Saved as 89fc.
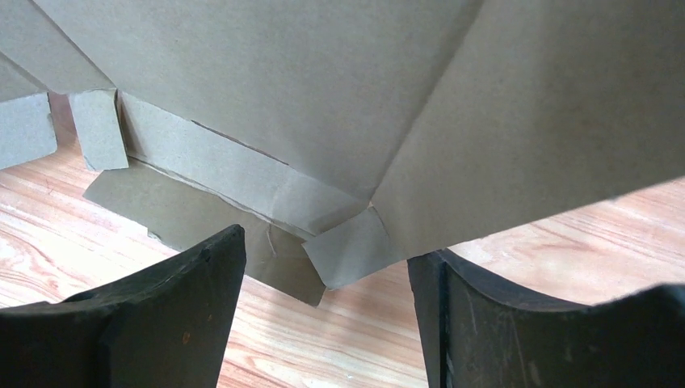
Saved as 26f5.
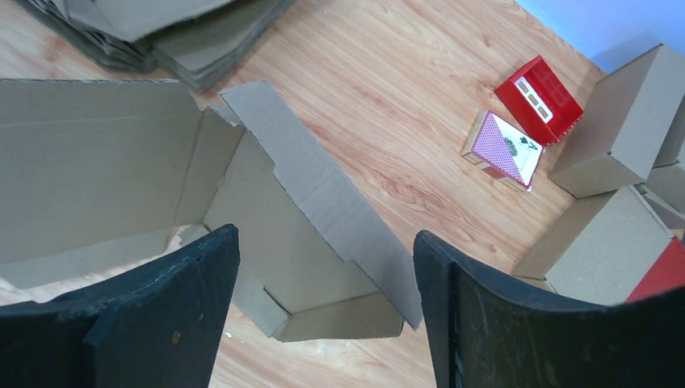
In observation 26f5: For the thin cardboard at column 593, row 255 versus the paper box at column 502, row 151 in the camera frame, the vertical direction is down.
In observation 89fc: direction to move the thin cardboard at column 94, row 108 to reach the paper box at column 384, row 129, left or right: right
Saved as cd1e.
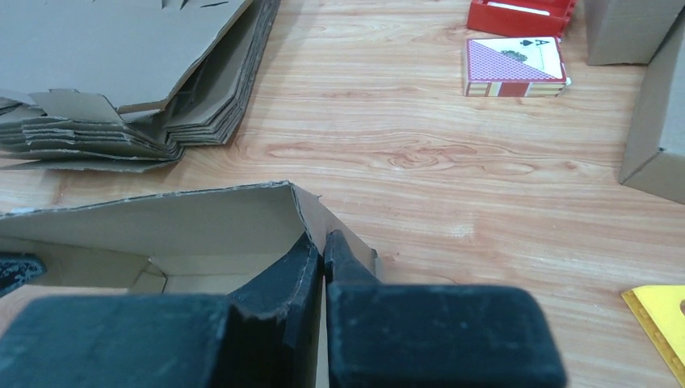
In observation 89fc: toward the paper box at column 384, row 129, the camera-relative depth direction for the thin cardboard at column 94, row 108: closer
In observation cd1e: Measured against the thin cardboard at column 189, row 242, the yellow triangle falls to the right in the image.
